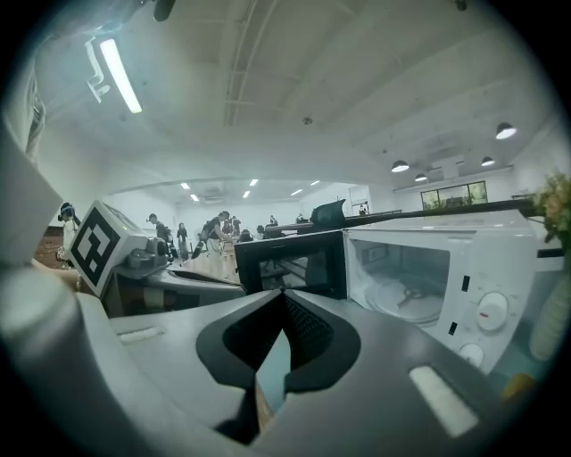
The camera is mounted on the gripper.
Prompt: From the camera's point of view, which is nearer: the point at (304, 145) or the point at (244, 126)? Reply in plain English.
Response: That's the point at (244, 126).

Prompt: The point at (376, 256) closer than the point at (182, 155)? Yes or no?
Response: yes

Prompt: For the point at (265, 154) and the point at (221, 127), whose distance to the camera is larger? Reply in plain English.
Response: The point at (265, 154) is further away.

Prompt: Looking at this photo, what's the depth of the point at (247, 144)? Give it in centimetres. A rough figure will do. Reply in plain English.
Response: I'd say 239 cm.

